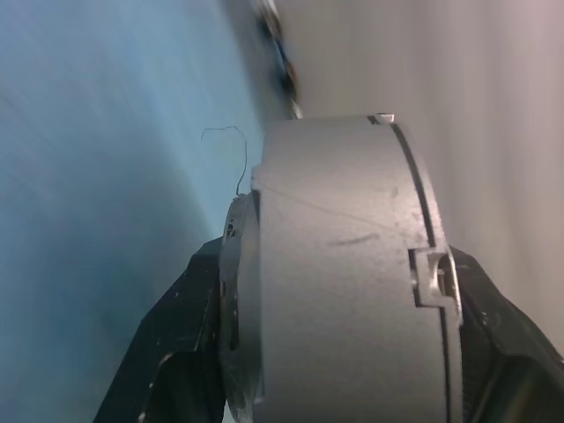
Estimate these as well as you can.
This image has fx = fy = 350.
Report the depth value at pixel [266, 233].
6.2 cm.
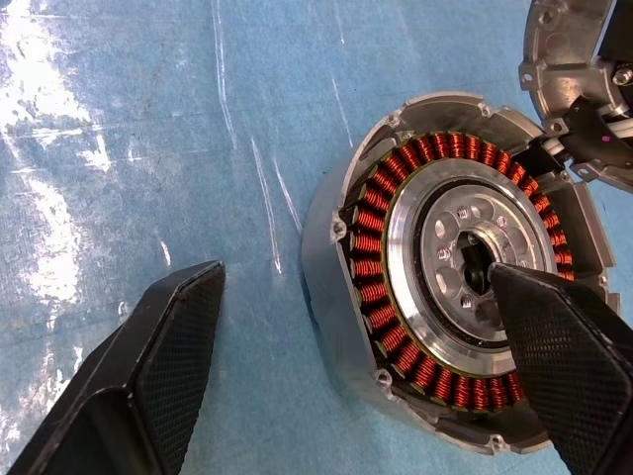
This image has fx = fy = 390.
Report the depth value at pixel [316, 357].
11.4 cm.
